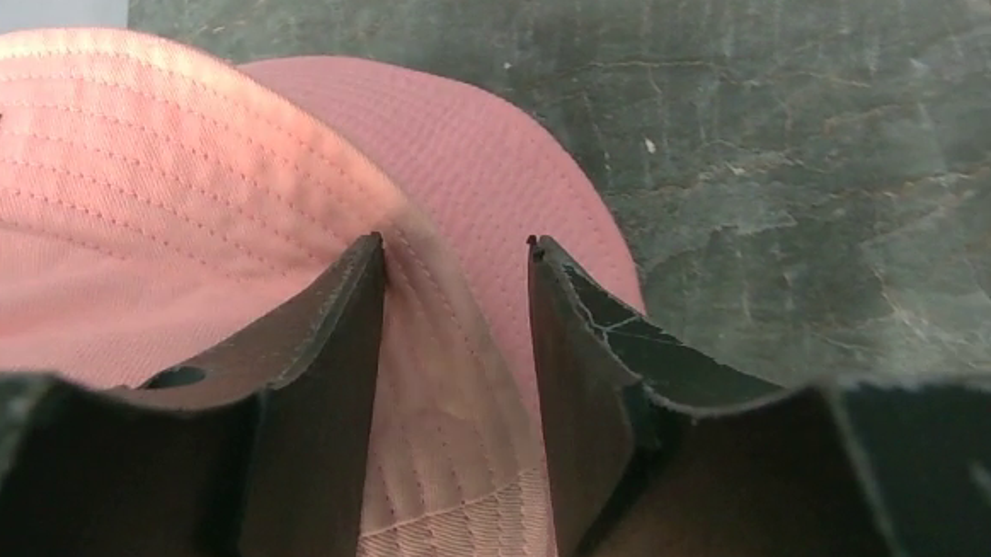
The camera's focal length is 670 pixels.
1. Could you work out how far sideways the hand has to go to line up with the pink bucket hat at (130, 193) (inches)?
left: 2.8
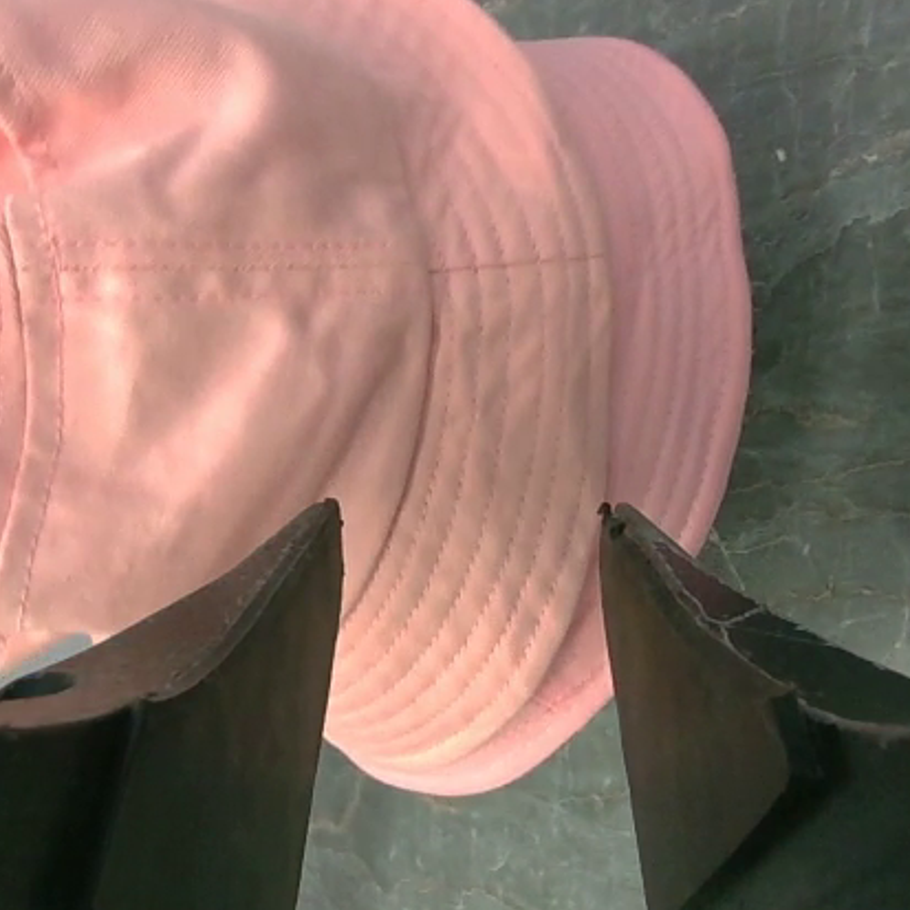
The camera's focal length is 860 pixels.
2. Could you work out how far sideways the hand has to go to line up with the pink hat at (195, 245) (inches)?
left: 1.9
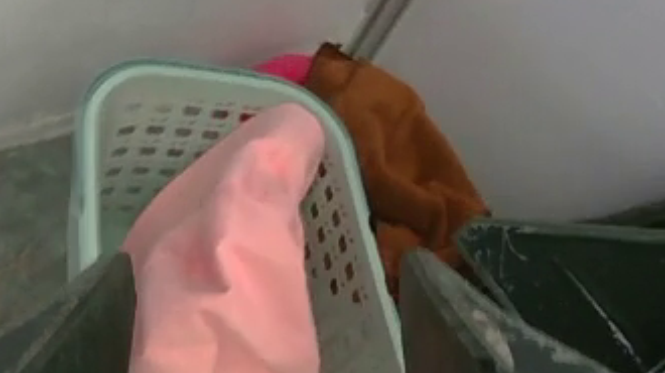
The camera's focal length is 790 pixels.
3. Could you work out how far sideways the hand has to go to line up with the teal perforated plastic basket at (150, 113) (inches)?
left: 3.4
